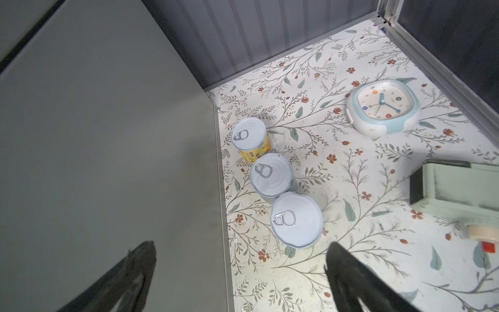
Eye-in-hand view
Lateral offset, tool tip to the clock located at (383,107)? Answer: 25.8 centimeters to the right
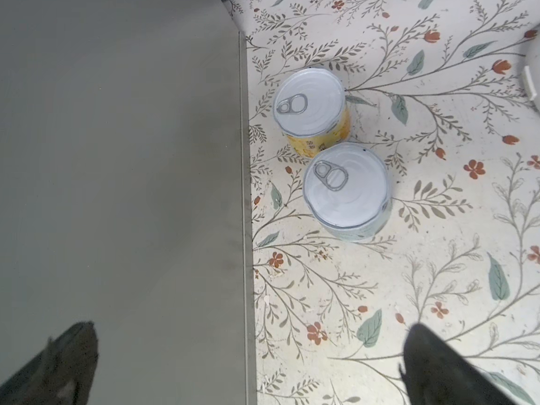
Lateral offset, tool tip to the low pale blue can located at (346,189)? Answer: 8.8 centimeters to the right
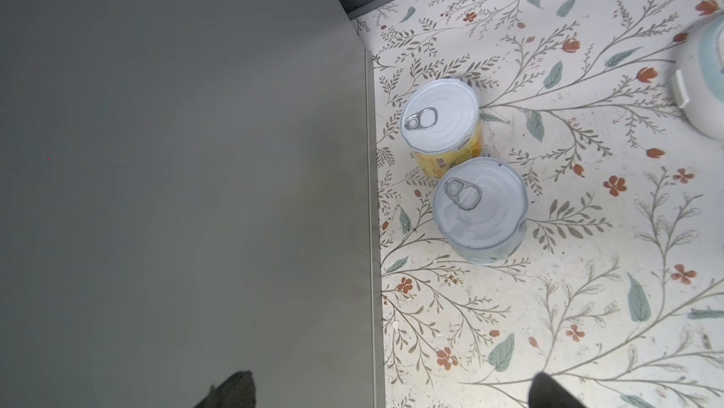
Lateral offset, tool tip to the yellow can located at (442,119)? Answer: 5.1 centimeters to the right
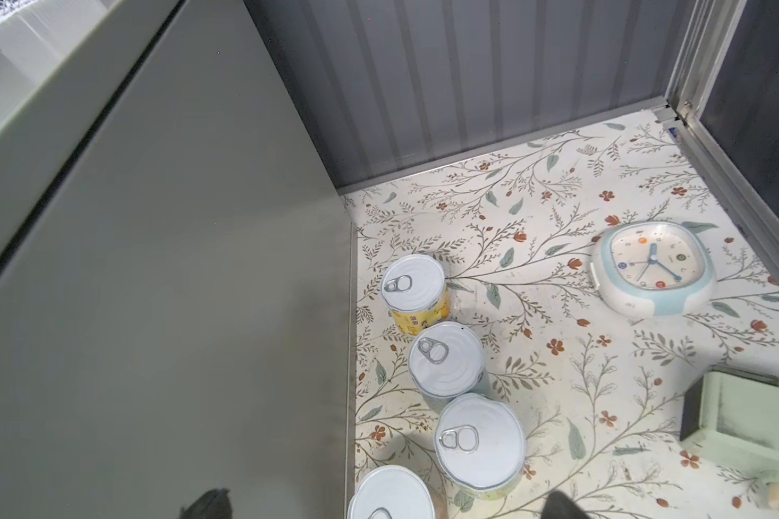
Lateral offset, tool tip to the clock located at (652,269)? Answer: 27.6 centimeters to the right
